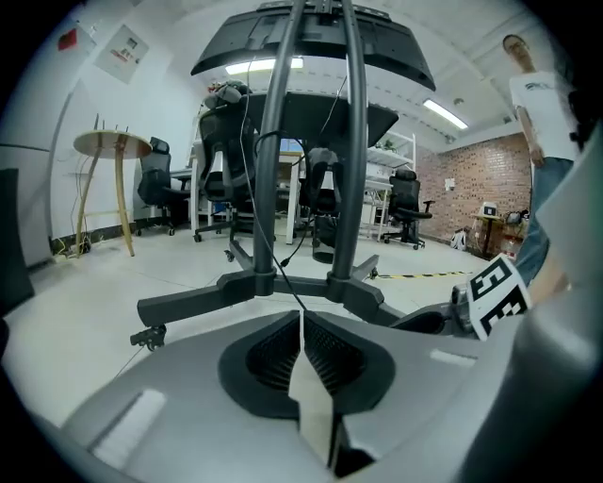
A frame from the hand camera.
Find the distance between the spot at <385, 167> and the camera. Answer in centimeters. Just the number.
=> 222.6
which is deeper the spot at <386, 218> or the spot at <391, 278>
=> spot at <386, 218>
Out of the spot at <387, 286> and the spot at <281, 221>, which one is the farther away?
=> spot at <281, 221>
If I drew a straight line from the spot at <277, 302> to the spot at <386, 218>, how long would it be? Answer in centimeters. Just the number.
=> 241.5
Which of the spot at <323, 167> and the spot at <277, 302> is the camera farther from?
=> spot at <323, 167>
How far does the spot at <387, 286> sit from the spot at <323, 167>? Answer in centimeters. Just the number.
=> 99.0
